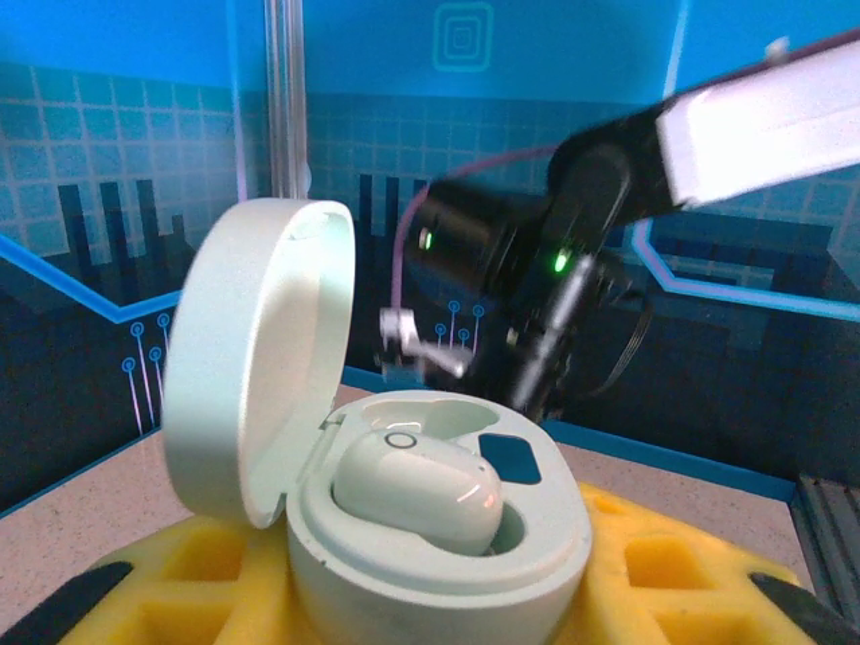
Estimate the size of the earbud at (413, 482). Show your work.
Actual size ≈ 2.3 cm
Edge pixels: (341, 456), (500, 515)
Size in the image = √((500 − 341)² + (515 − 456)²) = 170 px
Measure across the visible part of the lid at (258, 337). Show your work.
Actual size ≈ 4.5 cm
Edge pixels: (231, 519), (280, 199)
Size in the image = √((280 − 231)² + (519 − 199)²) = 324 px
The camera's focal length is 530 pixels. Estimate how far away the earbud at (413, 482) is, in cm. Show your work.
Depth = focal length × actual size ÷ size in the image = 530 × 2.3 ÷ 170 = 7.2 cm
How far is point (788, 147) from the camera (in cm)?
25.7
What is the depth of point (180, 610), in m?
0.06
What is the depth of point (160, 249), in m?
0.63
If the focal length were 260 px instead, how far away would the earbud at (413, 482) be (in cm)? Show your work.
Depth = focal length × actual size ÷ size in the image = 260 × 2.3 ÷ 170 = 3.5 cm
